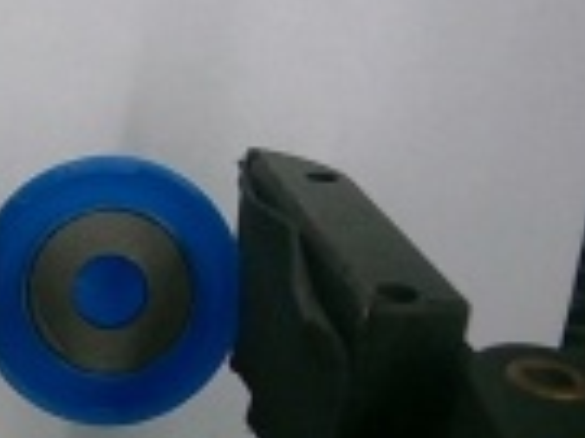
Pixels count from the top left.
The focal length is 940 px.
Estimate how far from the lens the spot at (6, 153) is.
Roughly 13.8cm from the viewpoint.
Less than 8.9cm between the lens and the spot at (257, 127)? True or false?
false
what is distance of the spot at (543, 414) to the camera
About 7.5cm from the camera.
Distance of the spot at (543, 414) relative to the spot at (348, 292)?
Around 1.7cm.
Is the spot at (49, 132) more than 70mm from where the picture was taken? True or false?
true
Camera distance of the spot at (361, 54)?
I'd estimate 15.1cm.
